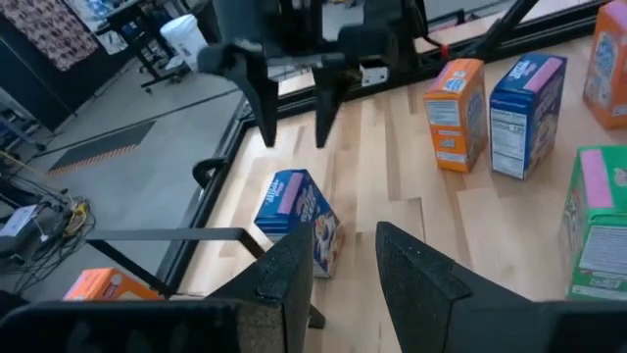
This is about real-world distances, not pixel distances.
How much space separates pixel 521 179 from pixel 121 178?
3136 millimetres

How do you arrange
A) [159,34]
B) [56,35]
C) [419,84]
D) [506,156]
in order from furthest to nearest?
[56,35] → [159,34] → [419,84] → [506,156]

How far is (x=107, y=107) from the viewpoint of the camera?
4.544 meters

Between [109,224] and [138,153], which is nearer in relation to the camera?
[109,224]

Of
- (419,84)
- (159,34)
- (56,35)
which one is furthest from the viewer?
(56,35)

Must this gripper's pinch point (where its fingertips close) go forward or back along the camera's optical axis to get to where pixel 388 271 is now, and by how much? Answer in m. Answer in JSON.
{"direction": "back", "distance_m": 0.020}

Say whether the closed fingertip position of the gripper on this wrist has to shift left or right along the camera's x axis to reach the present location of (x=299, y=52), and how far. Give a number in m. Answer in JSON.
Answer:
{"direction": "left", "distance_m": 0.025}

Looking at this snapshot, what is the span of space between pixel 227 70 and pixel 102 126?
4.651 meters

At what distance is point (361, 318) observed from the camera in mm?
339

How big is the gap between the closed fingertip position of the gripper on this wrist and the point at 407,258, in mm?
35

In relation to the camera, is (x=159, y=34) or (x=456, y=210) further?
(x=159, y=34)

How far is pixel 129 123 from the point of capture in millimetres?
3724

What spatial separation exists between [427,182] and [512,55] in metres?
0.310

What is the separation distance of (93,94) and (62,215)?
123.75 inches

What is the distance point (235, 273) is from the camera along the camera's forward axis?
450 millimetres

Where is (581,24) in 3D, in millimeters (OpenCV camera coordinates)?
(427, -250, 506)

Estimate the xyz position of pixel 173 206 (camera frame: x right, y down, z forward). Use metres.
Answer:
(-0.995, 0.188, 2.212)

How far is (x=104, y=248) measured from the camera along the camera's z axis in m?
0.335

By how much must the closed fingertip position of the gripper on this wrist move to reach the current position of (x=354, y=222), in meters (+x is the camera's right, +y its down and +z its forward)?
(0.041, 0.039, 0.322)

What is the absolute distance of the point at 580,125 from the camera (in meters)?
0.399

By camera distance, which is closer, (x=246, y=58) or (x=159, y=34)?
(x=246, y=58)

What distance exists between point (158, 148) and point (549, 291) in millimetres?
3199

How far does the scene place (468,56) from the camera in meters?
0.559

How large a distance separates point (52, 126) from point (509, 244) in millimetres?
5768

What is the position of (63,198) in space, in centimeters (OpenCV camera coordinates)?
(-227.0, 17.1, 281.6)

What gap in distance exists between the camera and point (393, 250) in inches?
3.36

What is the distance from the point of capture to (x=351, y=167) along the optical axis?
0.510 metres
